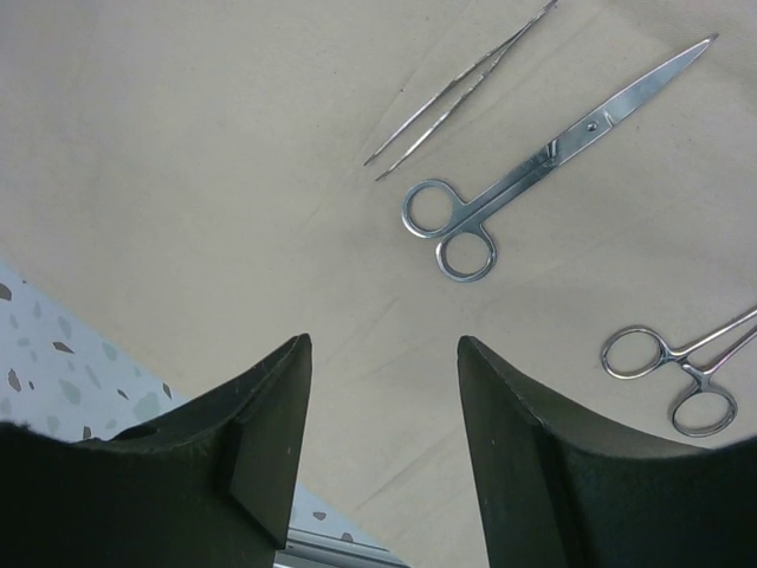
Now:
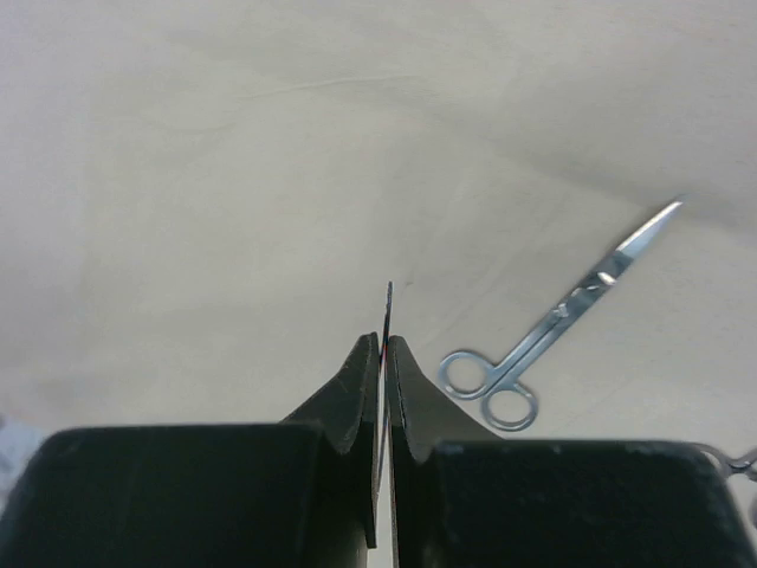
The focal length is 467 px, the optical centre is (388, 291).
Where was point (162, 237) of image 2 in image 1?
out of view
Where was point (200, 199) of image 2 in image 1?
out of view
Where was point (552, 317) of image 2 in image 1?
[543, 154]
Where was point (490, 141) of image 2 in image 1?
out of view
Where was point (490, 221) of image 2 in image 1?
[507, 28]
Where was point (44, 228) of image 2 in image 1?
out of view
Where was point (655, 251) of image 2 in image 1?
[667, 96]
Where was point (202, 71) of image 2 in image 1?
out of view
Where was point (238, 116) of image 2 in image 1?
out of view
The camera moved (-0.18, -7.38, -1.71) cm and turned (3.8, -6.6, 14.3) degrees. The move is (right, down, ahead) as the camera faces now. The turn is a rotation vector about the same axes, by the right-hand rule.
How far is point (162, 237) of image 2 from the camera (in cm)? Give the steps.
Match in image 1: out of view, so can't triangulate
Estimated depth: about 26.0 cm
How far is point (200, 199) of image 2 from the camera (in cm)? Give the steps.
Match in image 1: out of view, so can't triangulate
Estimated depth: about 24.4 cm
